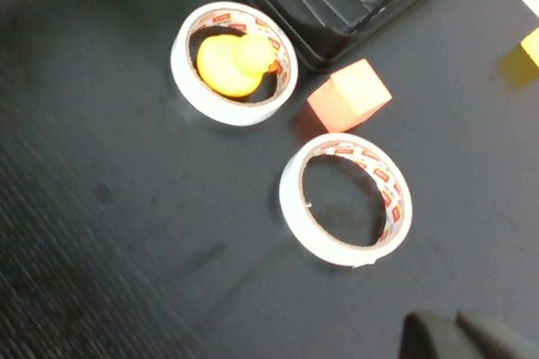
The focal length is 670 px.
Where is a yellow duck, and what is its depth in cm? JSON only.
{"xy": [232, 63], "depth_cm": 47.9}
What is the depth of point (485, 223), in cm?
53.2
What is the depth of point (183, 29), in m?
0.482
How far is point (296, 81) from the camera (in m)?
0.528
